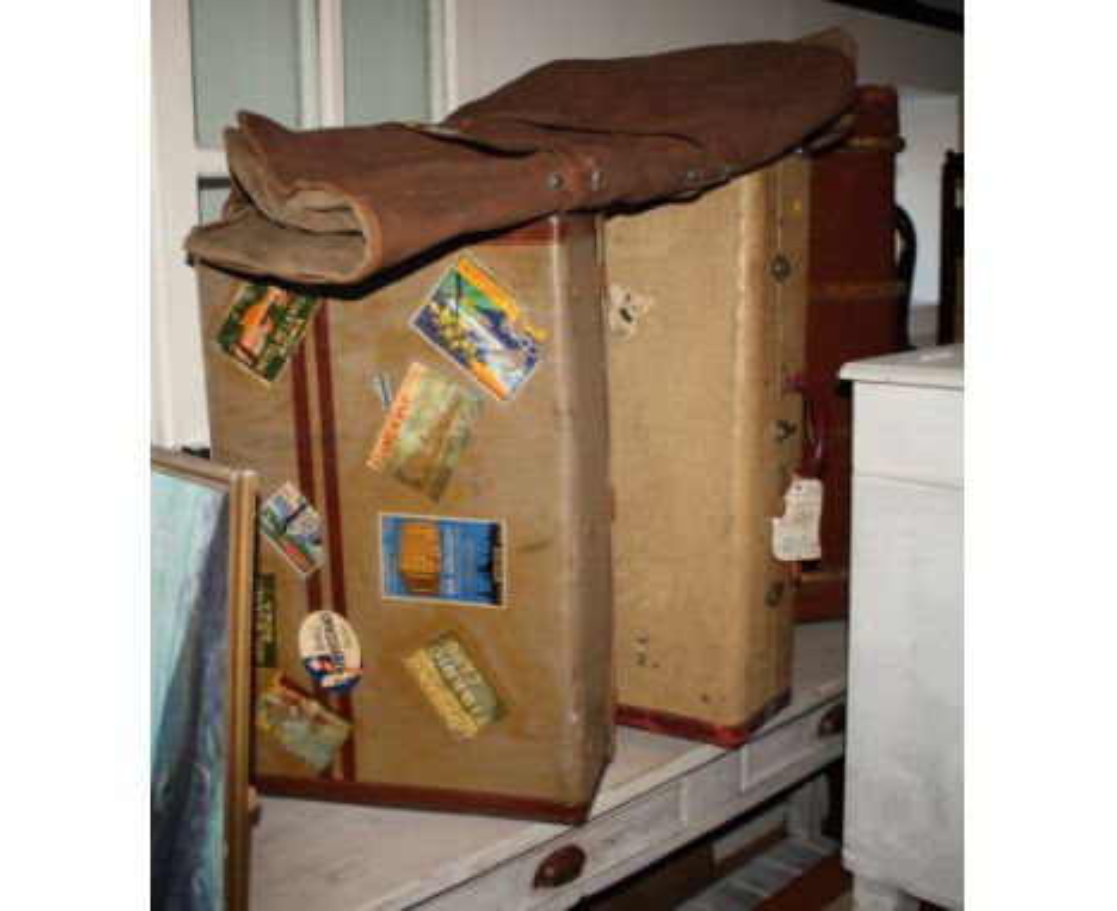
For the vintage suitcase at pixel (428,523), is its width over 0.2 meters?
Yes.

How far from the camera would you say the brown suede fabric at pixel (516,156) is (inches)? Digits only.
79.2

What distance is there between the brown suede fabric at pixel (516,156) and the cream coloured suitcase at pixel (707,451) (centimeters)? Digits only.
48.1

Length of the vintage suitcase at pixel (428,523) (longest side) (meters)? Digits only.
0.631

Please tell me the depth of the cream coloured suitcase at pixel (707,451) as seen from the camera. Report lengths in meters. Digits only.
2.264

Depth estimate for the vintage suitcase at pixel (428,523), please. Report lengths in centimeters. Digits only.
206.3

